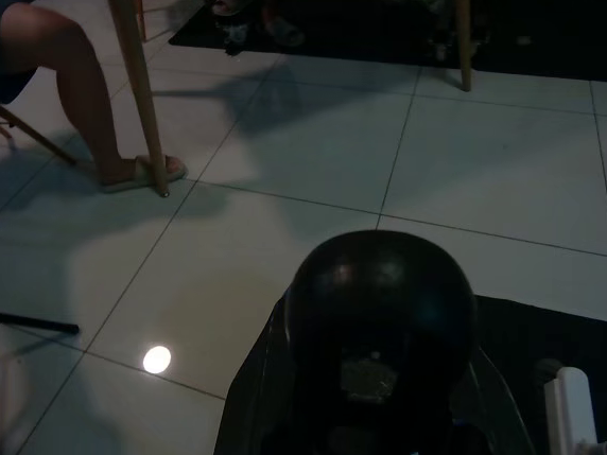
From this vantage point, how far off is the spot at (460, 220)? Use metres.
1.031 m

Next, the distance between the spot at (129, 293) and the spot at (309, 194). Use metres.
0.502 m

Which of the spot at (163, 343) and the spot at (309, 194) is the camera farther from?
the spot at (309, 194)

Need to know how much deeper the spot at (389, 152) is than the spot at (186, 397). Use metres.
0.366 m

